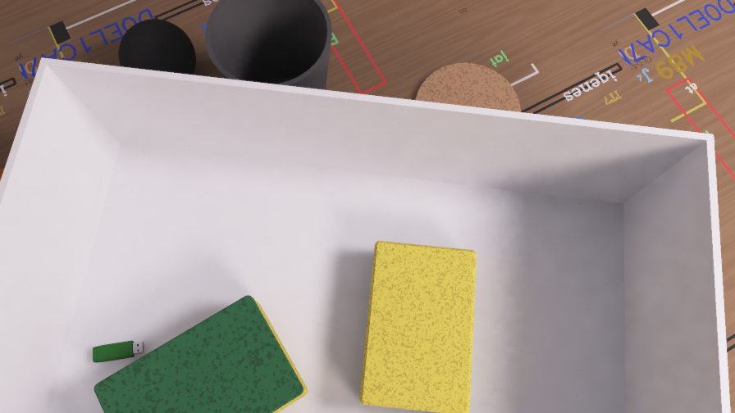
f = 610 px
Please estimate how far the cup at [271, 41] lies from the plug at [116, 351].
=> Approximately 25 centimetres.
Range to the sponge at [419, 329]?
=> Approximately 40 centimetres.
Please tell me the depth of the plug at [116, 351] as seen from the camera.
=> Approximately 42 centimetres.
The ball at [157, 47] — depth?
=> Approximately 44 centimetres.
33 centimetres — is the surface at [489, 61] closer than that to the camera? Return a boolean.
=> False
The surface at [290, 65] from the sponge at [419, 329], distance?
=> Approximately 23 centimetres.
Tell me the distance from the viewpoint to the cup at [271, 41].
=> Approximately 45 centimetres.
